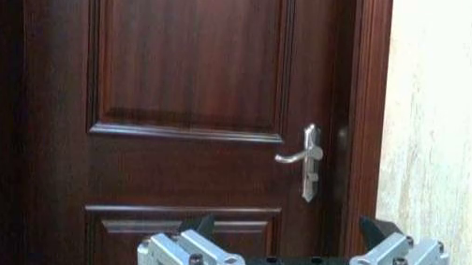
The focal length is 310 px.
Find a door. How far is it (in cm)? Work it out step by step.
Pixel: (193, 80)
Opposite edges: (25, 116), (330, 118)
Size in pixels = √((330 - 25)² + (118 - 116)²) = 305 px
True size ≈ 71.9 cm
Depth = focal length × true size / size in pixels = 310 × 71.9 / 305 = 73.1 cm
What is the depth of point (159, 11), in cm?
73.0
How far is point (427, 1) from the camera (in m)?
0.756
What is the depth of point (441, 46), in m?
0.772
